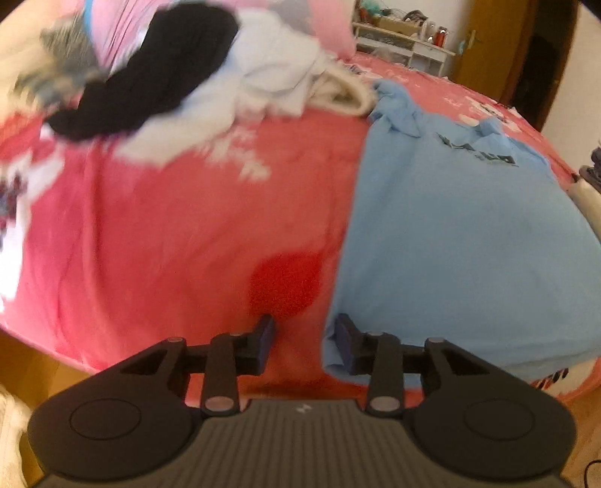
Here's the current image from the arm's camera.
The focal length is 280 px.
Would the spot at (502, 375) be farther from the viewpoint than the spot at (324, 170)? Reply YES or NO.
NO
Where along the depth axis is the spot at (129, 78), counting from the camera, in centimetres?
28.5 cm
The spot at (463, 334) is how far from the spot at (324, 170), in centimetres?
19.6 cm
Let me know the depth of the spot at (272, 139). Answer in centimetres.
30.7 cm
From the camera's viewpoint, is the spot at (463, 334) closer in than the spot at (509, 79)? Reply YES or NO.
YES
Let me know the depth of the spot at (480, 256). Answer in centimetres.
19.7 cm
